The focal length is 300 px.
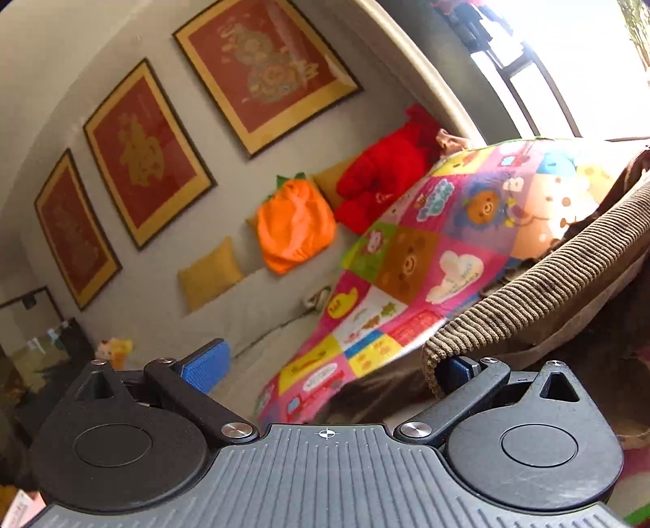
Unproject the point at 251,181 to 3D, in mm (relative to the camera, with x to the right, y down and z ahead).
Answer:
(-382, -448, 1468)

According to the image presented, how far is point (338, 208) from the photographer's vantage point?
1280 mm

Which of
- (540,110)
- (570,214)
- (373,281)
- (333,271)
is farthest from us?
(540,110)

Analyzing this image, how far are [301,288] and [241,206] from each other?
1.848 feet

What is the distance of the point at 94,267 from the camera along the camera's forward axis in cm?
164.5

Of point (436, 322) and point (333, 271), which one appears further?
point (333, 271)

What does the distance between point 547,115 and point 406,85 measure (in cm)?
240.9

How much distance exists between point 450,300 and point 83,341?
8.136 feet

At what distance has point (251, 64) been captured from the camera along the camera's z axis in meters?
1.296

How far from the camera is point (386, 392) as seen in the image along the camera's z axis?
393 millimetres

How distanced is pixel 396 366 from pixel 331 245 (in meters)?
0.858

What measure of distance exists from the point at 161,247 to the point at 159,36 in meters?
1.359

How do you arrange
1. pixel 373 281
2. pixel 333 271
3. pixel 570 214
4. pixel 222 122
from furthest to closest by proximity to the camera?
pixel 222 122
pixel 333 271
pixel 373 281
pixel 570 214

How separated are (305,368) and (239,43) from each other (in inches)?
63.96

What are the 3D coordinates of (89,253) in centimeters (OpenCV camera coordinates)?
(-164.1, -11.4, 162.5)

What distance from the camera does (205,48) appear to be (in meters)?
1.271

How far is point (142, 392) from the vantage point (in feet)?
0.271

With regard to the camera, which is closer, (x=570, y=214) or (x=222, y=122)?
(x=570, y=214)

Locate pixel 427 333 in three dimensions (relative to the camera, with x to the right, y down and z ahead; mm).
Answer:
(175, 112, 506)

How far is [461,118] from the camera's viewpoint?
0.904 meters

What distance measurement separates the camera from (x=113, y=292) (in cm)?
167.4

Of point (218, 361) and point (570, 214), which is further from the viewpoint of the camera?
point (570, 214)

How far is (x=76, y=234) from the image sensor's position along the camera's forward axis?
160.0cm
